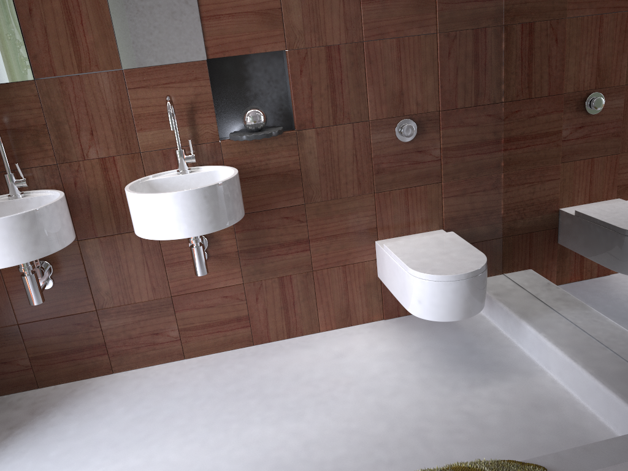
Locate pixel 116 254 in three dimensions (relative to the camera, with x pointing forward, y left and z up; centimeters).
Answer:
(226, 82, -8)

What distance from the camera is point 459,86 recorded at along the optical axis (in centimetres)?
233

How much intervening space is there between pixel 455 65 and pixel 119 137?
141 centimetres

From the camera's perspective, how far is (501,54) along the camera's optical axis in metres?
2.32

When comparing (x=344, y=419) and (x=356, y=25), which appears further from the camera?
(x=356, y=25)

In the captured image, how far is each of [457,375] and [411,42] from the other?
1356 millimetres

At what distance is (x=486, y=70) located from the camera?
7.65 feet

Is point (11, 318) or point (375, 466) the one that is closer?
point (375, 466)

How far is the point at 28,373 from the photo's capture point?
7.69 feet

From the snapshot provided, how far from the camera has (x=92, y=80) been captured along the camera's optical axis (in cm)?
205

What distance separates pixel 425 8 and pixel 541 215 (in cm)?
97

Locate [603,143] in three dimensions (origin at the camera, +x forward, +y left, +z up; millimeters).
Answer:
(1822, -971, 309)

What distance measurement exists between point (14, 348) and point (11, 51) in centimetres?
120

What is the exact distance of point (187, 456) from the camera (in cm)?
187

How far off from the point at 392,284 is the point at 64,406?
56.9 inches

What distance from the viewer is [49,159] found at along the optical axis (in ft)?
6.89

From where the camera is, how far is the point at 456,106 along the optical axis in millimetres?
2353

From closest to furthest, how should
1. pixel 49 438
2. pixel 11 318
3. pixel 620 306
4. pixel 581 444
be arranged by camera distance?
pixel 581 444 → pixel 620 306 → pixel 49 438 → pixel 11 318

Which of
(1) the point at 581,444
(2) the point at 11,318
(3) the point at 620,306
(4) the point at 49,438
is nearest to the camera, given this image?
(1) the point at 581,444

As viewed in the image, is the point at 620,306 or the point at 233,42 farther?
the point at 233,42

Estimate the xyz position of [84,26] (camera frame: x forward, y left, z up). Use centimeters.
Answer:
(198, 84, 76)

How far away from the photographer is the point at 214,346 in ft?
8.14

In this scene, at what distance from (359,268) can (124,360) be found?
3.72ft
